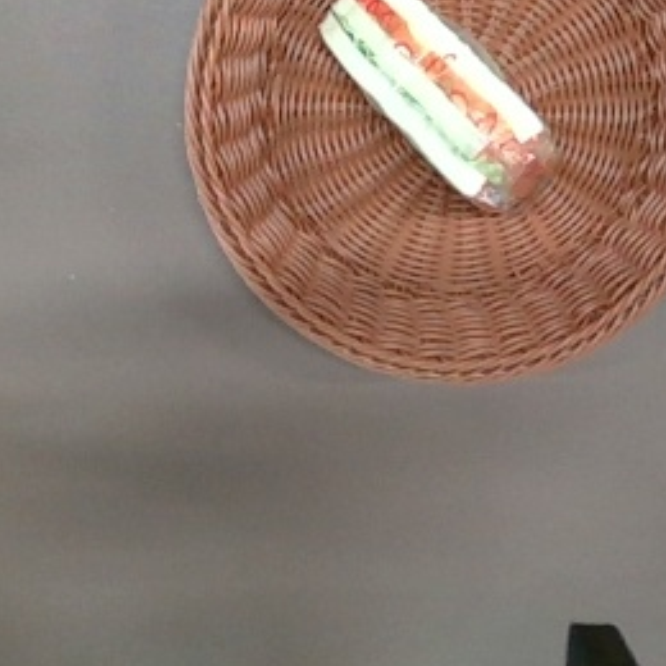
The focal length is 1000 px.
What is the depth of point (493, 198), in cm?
45.0
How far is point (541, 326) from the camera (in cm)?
56.4
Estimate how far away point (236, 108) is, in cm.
54.1
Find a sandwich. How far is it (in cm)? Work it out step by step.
Location: (439, 83)
Endpoints: (395, 124), (472, 47)
Size in the image = √((472 − 395)² + (124 − 47)²) = 109 px
Physical size ≈ 5.2 cm
Depth = focal length × physical size ÷ size in the image = 1000 × 5.2 ÷ 109 = 47.7 cm
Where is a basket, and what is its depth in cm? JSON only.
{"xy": [300, 206], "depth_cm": 57.3}
